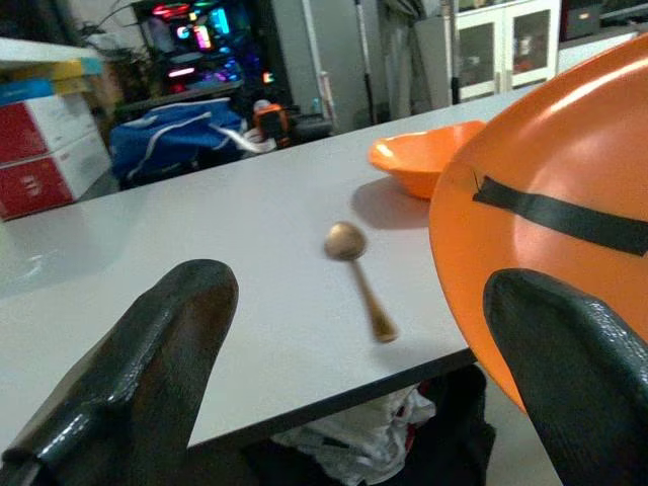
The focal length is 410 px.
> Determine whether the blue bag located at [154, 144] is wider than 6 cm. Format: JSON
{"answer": true}
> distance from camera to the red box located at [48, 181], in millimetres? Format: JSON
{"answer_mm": 819}
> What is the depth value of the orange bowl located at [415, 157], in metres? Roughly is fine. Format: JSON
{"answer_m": 0.55}
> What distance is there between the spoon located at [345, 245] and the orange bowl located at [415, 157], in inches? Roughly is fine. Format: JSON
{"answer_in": 8}
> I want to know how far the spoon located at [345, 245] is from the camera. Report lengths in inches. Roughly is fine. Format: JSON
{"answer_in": 16}
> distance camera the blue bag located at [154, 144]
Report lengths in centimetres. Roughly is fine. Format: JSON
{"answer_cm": 86}
